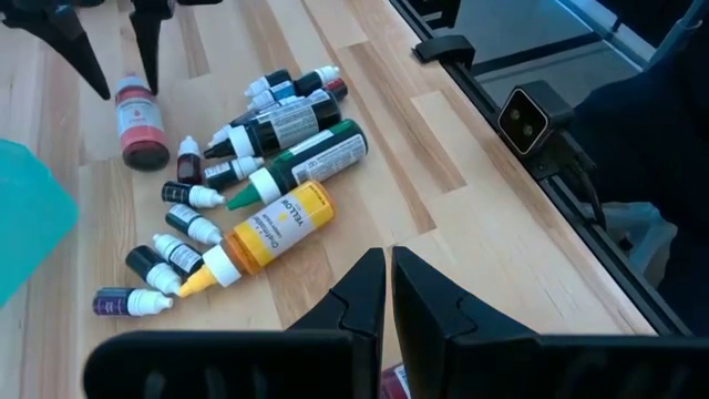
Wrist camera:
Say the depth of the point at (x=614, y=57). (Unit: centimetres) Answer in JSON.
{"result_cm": 175.0}
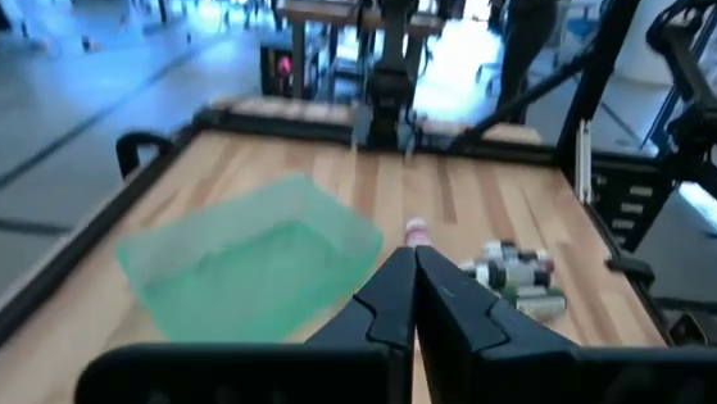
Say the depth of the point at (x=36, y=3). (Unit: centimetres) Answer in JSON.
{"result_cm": 416.9}
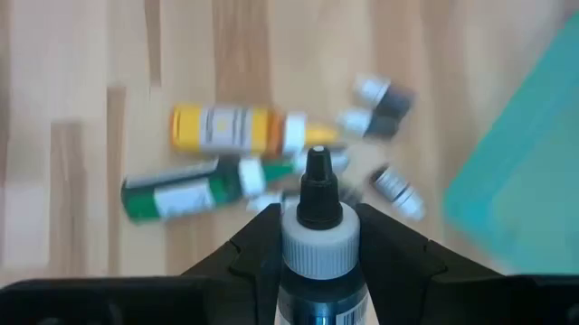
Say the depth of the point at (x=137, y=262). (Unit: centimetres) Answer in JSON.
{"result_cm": 22.4}
